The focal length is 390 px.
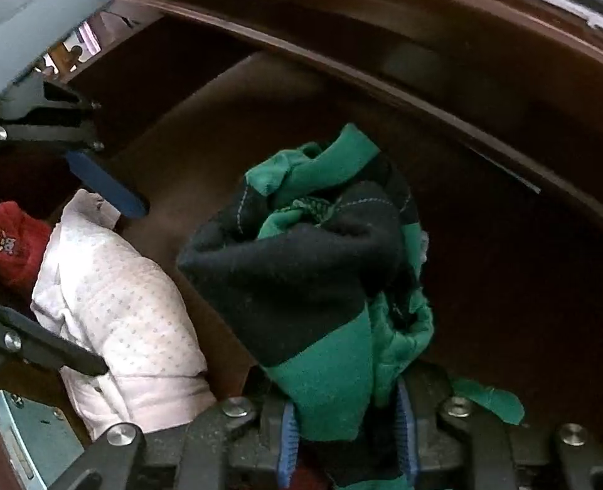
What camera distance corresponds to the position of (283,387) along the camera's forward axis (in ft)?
0.282

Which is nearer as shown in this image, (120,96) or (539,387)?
(539,387)

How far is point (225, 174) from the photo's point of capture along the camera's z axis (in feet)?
0.824

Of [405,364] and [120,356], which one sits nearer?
[405,364]

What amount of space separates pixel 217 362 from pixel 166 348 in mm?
29

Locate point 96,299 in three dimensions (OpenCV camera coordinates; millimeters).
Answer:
(-103, 27, 174)

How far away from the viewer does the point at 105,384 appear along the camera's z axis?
0.510 feet

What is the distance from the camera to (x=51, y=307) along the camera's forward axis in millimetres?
175

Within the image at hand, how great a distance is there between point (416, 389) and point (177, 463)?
57 millimetres

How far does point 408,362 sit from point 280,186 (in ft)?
0.179

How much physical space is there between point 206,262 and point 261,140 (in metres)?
0.196

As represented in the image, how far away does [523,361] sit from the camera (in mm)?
166

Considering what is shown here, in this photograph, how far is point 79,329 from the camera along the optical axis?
0.561 feet

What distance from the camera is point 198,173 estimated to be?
0.256 metres

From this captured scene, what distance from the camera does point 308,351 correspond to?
8.3 centimetres

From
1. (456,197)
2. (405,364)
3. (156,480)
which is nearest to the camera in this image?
(156,480)

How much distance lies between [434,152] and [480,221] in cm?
5.7

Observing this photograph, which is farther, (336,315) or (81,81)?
(81,81)

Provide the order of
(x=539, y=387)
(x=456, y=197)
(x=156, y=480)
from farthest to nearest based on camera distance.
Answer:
(x=456, y=197), (x=539, y=387), (x=156, y=480)

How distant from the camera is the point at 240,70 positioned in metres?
0.305

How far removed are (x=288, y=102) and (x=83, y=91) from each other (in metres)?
0.154

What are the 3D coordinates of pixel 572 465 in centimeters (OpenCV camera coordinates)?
(5.1, 4.4, 5.3)

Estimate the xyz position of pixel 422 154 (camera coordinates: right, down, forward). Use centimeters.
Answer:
(7.6, -5.8, 23.5)
